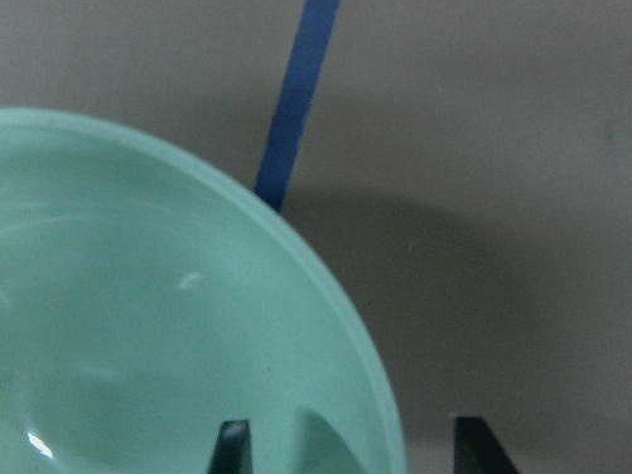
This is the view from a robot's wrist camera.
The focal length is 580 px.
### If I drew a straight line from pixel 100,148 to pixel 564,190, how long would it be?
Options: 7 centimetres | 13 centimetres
13 centimetres

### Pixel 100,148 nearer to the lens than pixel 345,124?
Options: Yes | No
Yes

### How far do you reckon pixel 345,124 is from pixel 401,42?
3 centimetres

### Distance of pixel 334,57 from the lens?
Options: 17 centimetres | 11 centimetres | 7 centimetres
17 centimetres

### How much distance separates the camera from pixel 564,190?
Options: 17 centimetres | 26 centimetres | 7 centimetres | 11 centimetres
17 centimetres

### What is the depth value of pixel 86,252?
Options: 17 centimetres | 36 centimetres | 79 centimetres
17 centimetres

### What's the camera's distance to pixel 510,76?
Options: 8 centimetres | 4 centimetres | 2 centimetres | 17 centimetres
17 centimetres

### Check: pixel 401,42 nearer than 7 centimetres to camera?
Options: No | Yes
No

